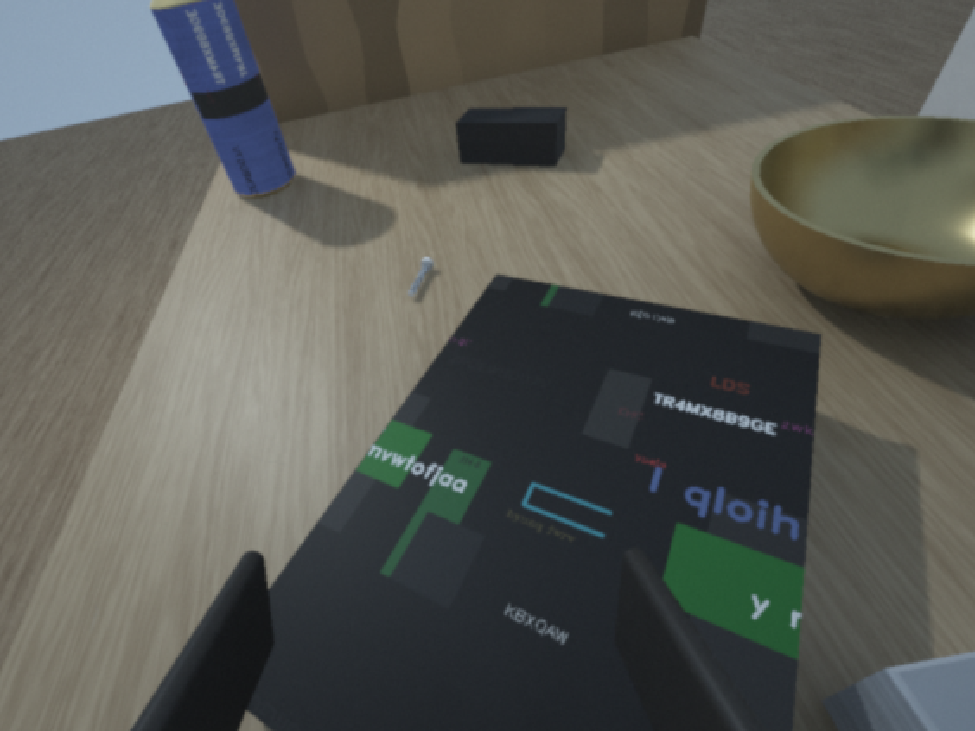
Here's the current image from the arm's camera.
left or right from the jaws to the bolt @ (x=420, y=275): left
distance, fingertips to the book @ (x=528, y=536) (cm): 5.1
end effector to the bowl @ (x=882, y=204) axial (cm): 18.5
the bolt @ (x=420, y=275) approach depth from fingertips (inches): 8.2
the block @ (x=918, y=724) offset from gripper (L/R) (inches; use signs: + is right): +3.8
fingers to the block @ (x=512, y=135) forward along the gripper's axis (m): 0.311
